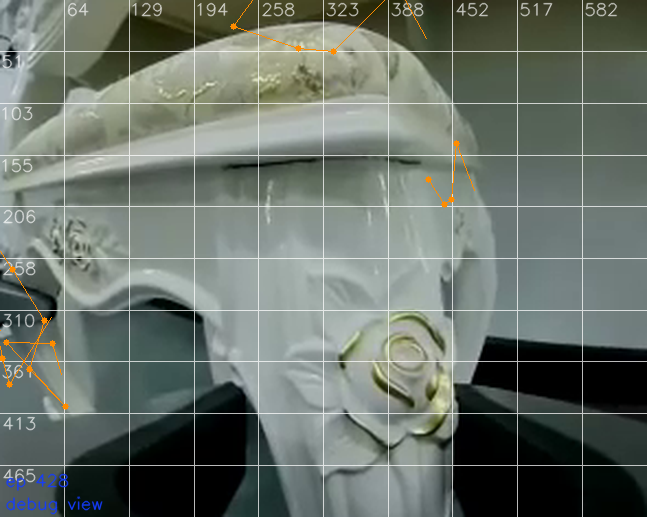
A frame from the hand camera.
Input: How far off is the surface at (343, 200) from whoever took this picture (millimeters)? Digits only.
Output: 78
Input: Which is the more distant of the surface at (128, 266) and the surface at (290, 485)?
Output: surface at (128, 266)
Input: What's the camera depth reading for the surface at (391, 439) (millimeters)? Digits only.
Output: 69
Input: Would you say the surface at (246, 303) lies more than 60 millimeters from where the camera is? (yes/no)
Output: Yes.
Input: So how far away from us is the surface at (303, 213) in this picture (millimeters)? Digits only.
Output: 79
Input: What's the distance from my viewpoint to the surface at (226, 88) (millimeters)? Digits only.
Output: 87
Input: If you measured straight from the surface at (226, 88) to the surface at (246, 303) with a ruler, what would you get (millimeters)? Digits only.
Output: 61
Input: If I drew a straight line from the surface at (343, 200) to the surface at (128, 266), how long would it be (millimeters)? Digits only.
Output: 93
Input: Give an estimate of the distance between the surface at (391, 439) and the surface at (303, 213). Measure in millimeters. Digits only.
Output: 55
